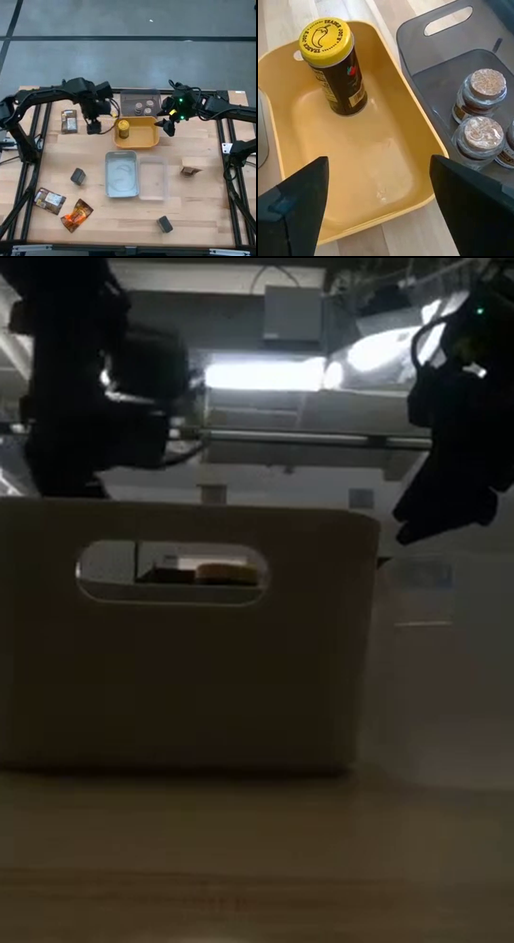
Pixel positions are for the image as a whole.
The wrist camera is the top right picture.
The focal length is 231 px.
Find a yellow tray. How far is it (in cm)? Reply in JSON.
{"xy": [366, 177], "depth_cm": 25.5}
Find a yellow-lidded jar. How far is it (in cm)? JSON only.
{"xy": [332, 65], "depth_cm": 20.5}
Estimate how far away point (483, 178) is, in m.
0.079
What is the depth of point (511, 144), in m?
0.204
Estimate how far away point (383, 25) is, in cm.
35.3
